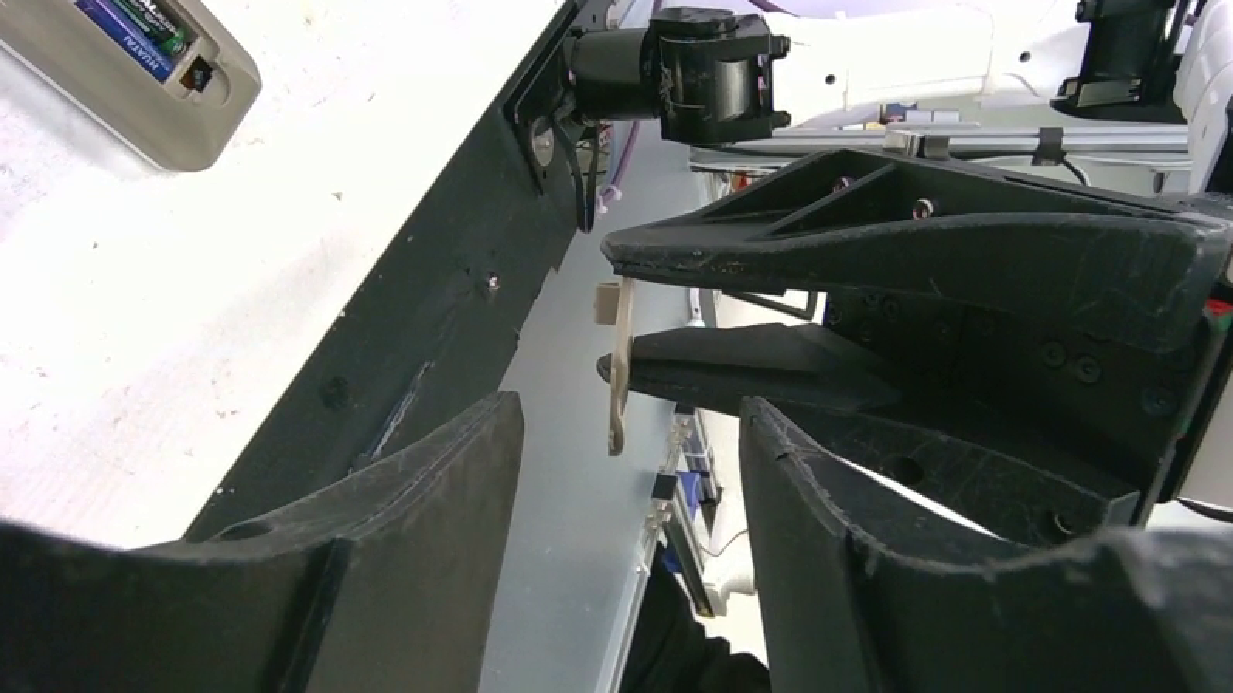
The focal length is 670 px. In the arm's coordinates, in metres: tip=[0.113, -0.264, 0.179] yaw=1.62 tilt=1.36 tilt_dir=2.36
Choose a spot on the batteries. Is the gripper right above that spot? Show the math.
Batteries: at (132, 11)
Spot straight below the gripper: (89, 357)
Error right in the picture ≈ 0.009 m
Error up in the picture ≈ 0.099 m
Picture right, in the arm's axes = (cos(yaw), sin(yaw)) = (cos(1.62), sin(1.62)) = (-0.049, 0.999)
Picture up, in the arm's axes = (-sin(yaw), cos(yaw)) = (-0.999, -0.049)
Move = error right × picture right + error up × picture up = 0.009 × (-0.049, 0.999) + 0.099 × (-0.999, -0.049) = (-0.099, 0.004) m
Target = tip + move = (0.113, -0.264) + (-0.099, 0.004) = (0.014, -0.260) m
Length of the move = √((-0.099)² + 0.004²) = 0.099 m
Lined up (within 0.02 m)? 0.099 ≥ 0.02, so no
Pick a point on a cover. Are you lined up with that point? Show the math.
Cover: at (614, 368)
Spot straight below the gripper: (89, 357)
Error right in the picture ≈ 0.014 m
Error up in the picture ≈ 0.005 m
Picture right, in the arm's axes = (cos(yaw), sin(yaw)) = (cos(1.62), sin(1.62)) = (-0.049, 0.999)
Picture up, in the arm's axes = (-sin(yaw), cos(yaw)) = (-0.999, -0.049)
Move = error right × picture right + error up × picture up = 0.014 × (-0.049, 0.999) + 0.005 × (-0.999, -0.049) = (-0.006, 0.014) m
Target = tip + move = (0.113, -0.264) + (-0.006, 0.014) = (0.107, -0.250) m
Length of the move = √((-0.006)² + 0.014²) = 0.015 m
Lined up (within 0.02 m)? 0.015 < 0.02, so yes
